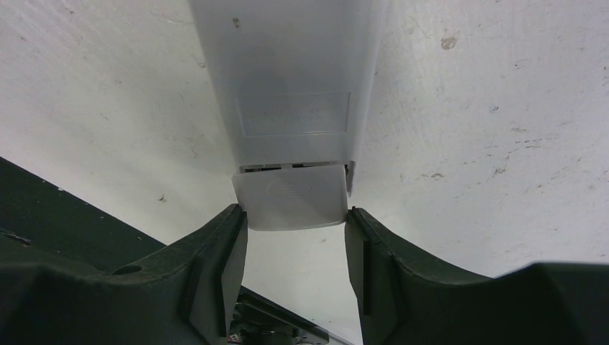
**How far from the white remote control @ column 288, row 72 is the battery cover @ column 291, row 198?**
59 millimetres

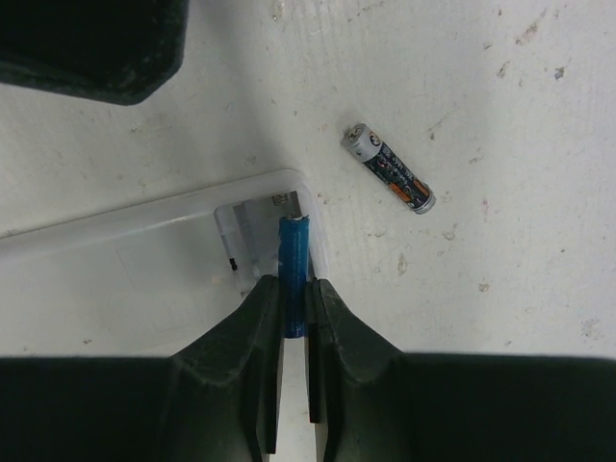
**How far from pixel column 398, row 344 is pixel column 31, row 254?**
159 millimetres

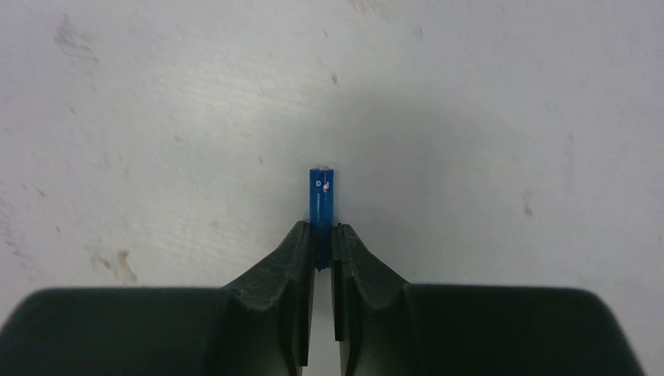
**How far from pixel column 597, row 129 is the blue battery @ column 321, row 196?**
121 millimetres

